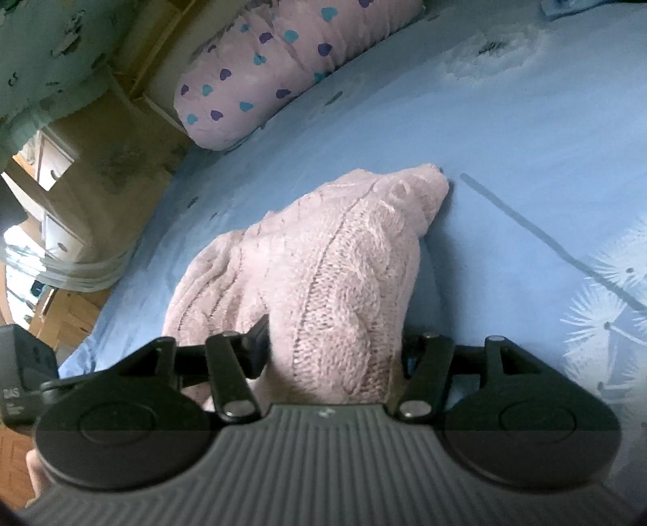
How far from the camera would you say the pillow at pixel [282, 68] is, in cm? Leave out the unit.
72.5

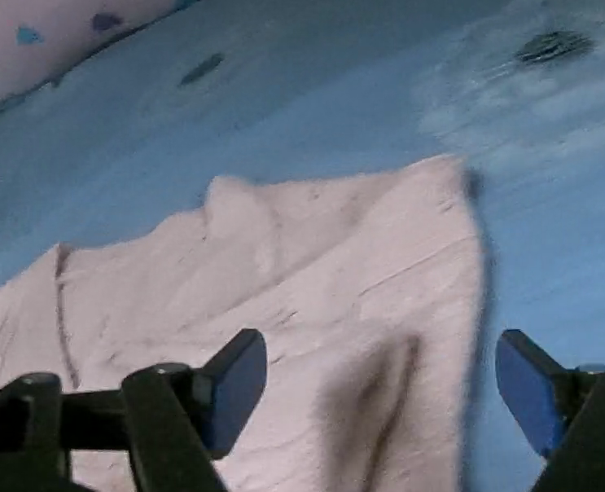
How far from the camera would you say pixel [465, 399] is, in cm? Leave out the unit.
20.7

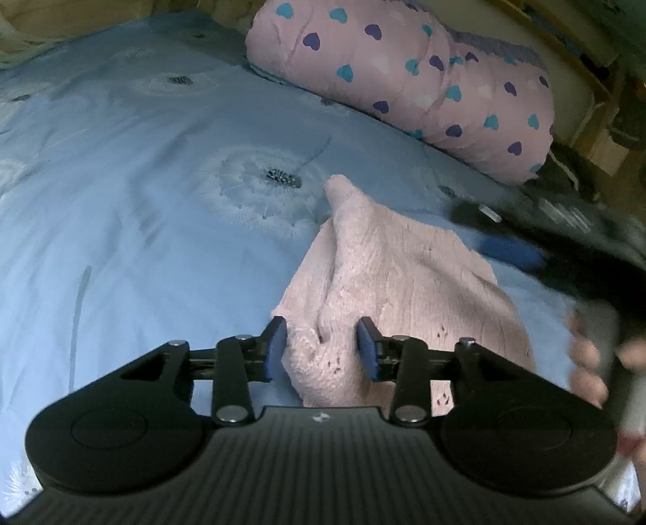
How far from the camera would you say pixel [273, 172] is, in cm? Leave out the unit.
36.8

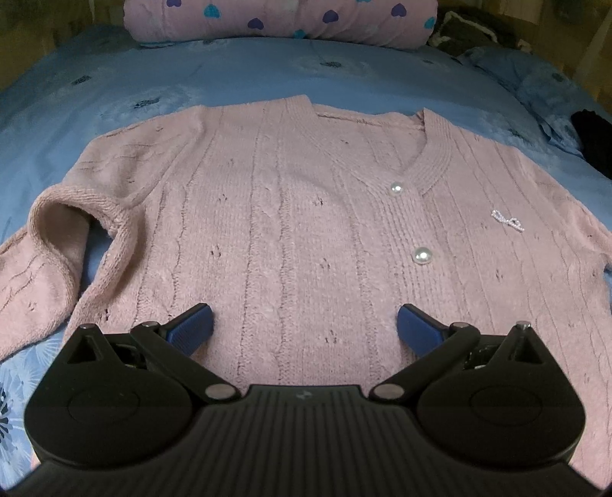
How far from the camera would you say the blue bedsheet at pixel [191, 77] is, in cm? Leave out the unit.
41.2

